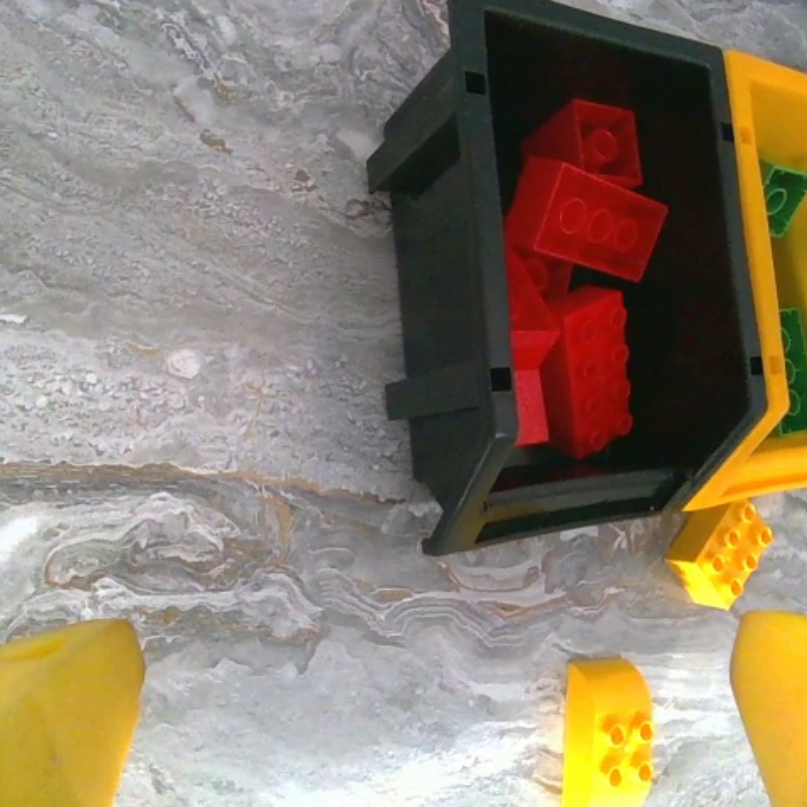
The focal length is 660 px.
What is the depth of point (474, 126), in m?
0.20
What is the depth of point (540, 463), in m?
0.28
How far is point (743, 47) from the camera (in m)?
0.38
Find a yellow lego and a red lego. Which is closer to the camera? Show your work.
Yellow lego: at (607, 698), depth ≈ 27.4 cm
Red lego: at (570, 217), depth ≈ 24.2 cm
Compare the depths: 24.2 < 27.4
Closer: red lego
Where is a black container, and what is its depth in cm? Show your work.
Position in the image: (522, 58)
Edges: (398, 283), (742, 239)
Span in pixels = √((742 − 398)² + (283 − 239)²) = 347 px
Actual span ≈ 12.9 cm
Depth = focal length × actual span / span in pixels = 660 × 12.9 / 347 = 24.5 cm
